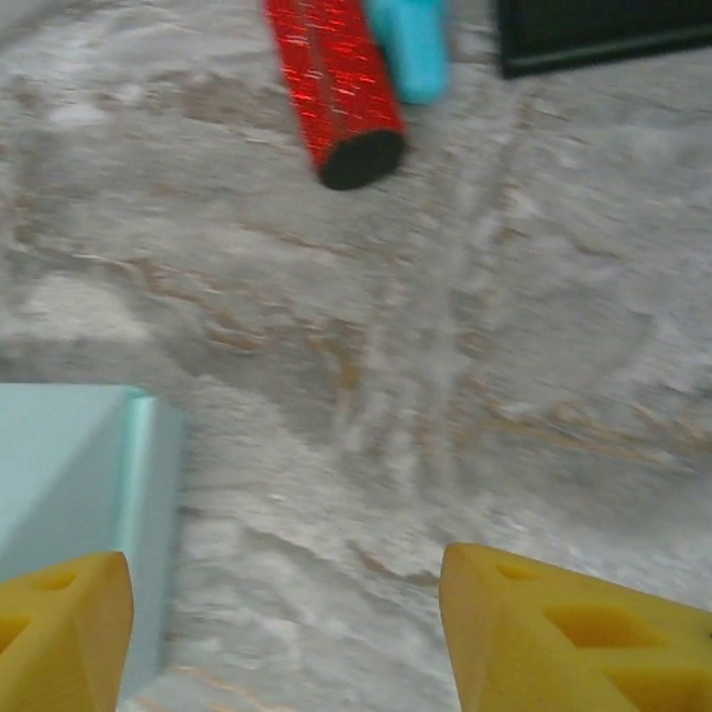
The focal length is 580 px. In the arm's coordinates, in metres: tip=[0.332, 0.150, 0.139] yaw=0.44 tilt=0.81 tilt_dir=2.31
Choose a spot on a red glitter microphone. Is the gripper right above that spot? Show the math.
Red glitter microphone: at (334, 70)
Going straight down, the gripper lands at: (388, 561)
Error right in the image ~ -0.002 m
Error up in the image ~ 0.178 m
Image right, in the arm's axes = (cos(yaw), sin(yaw)) = (cos(0.44), sin(0.44)) = (0.905, 0.426)
Image up, in the arm's axes = (-sin(yaw), cos(yaw)) = (-0.426, 0.905)
Move = error right * image right + error up * image up = -0.002 * (0.905, 0.426) + 0.178 * (-0.426, 0.905) = (-0.078, 0.160) m
New position = tip + move = (0.332, 0.150) + (-0.078, 0.160) = (0.254, 0.310) m
Distance to move = sqrt((-0.078)**2 + 0.160**2) = 0.178 m
Lined up (within 0.02 m)? 0.178 >= 0.02, so no
